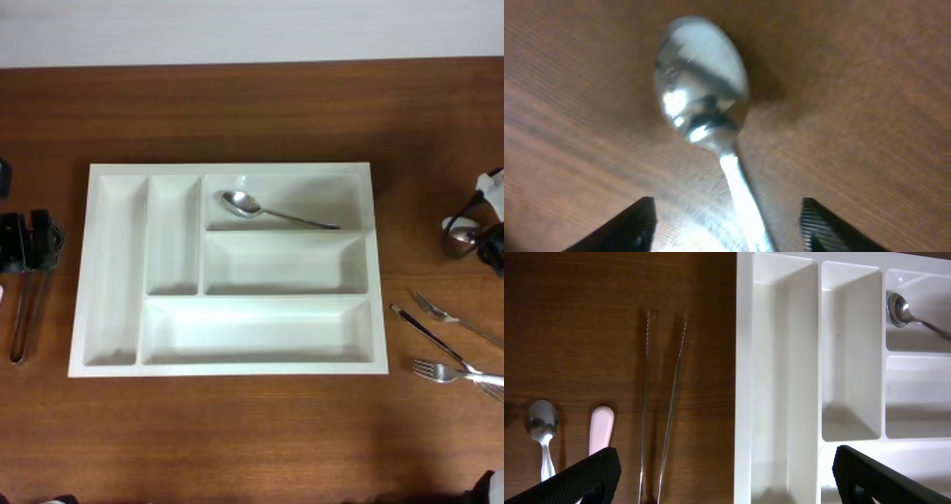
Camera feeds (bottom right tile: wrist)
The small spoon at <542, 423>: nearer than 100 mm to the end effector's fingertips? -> No.
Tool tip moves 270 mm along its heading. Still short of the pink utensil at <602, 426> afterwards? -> No.
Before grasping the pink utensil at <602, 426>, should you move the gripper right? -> No.
